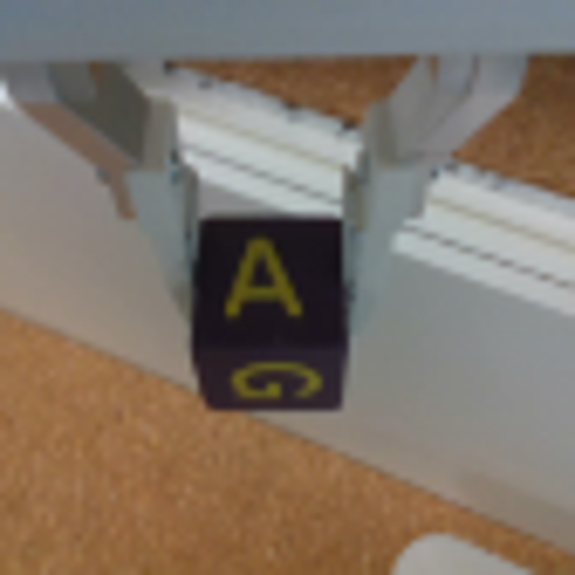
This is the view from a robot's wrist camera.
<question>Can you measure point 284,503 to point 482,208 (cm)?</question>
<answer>Approximately 23.7 cm.</answer>
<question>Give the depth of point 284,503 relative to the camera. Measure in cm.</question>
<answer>44.7 cm or so.</answer>
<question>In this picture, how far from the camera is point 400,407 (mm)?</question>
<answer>It's roughly 386 mm from the lens.</answer>
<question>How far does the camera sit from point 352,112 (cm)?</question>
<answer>About 31.0 cm from the camera.</answer>
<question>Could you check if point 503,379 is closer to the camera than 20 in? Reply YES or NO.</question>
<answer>YES</answer>
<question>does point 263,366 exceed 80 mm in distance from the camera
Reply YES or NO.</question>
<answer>YES</answer>
